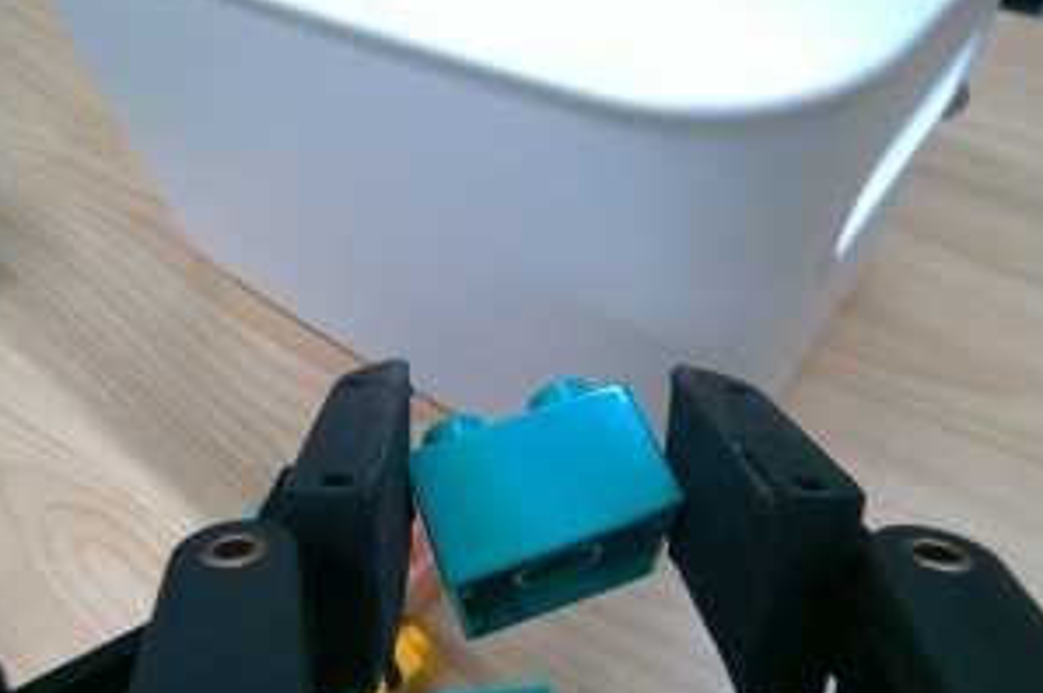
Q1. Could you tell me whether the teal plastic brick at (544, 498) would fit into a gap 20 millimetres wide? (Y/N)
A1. N

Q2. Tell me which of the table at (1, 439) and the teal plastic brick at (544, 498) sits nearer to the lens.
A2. teal plastic brick

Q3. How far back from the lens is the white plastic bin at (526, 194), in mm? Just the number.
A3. 146

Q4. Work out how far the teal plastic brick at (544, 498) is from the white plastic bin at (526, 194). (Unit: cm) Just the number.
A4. 7.4

